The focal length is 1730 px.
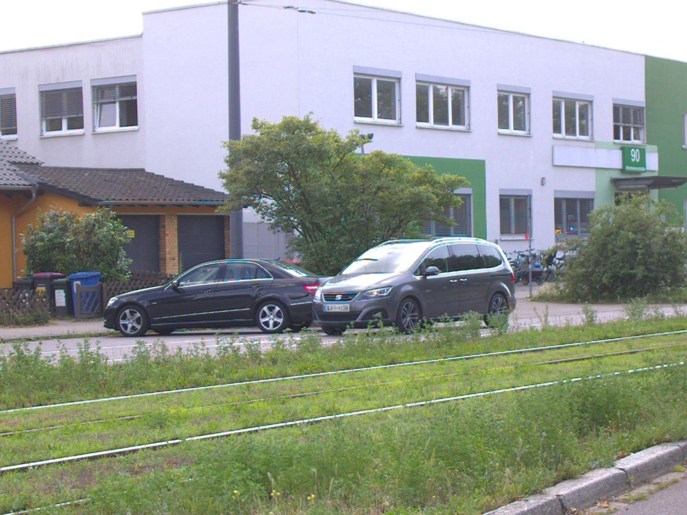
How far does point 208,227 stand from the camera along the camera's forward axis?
1953 inches

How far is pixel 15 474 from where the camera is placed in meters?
11.3

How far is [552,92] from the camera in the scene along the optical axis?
65.1 metres

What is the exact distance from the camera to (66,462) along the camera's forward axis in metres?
11.8

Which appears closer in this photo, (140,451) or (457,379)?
(140,451)

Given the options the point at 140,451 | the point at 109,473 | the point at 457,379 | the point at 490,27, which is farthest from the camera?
the point at 490,27

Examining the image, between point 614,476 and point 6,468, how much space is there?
4250 millimetres

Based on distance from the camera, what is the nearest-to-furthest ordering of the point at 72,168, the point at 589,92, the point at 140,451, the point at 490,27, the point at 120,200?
the point at 140,451 < the point at 120,200 < the point at 72,168 < the point at 490,27 < the point at 589,92

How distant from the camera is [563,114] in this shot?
65711mm

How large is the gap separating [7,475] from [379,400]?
5.52m

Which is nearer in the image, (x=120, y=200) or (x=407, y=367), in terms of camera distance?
(x=407, y=367)

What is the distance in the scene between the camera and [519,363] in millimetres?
20958

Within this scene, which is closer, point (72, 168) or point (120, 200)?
point (120, 200)

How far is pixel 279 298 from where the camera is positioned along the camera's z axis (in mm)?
32971

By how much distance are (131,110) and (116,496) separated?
48968 millimetres

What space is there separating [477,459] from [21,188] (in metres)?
37.7

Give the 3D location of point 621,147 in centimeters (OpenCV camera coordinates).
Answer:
(1112, -440, 6953)

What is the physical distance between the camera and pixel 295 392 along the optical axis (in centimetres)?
1696

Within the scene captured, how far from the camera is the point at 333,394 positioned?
16798 millimetres

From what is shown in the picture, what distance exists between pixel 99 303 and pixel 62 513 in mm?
30175

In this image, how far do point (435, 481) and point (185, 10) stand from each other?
48493 millimetres

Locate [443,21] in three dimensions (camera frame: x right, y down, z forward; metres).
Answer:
(3.41, -7.98, 59.08)

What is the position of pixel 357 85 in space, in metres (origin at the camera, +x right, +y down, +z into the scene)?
(0.44, -5.43, 55.01)
